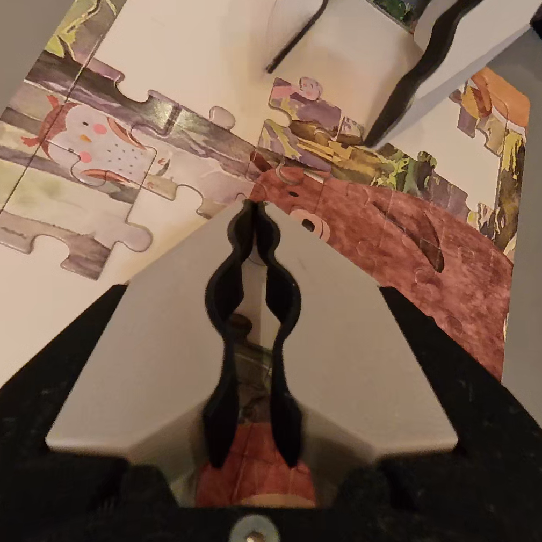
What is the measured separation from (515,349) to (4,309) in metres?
0.21

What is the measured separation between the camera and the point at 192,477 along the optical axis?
12.1 cm

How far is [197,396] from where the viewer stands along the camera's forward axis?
0.07 metres

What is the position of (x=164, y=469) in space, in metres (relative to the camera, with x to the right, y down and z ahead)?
(-0.016, 0.030, 0.068)

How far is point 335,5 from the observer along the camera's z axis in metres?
0.19

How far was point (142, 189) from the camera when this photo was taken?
140 mm

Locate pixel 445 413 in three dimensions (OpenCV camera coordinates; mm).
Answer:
(28, 22, 71)

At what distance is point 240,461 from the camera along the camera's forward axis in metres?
0.14

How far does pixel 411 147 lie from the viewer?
0.20 meters

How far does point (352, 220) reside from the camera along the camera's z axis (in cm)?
17.6

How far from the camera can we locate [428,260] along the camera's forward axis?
0.625 feet

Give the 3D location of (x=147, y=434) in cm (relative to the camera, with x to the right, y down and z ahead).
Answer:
(-1.9, 2.4, 6.7)

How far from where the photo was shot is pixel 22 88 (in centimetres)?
12.9
